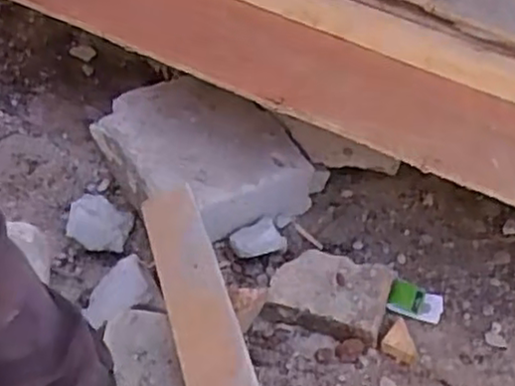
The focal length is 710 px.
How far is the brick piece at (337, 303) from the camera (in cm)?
75.7
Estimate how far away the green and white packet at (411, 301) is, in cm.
78.4
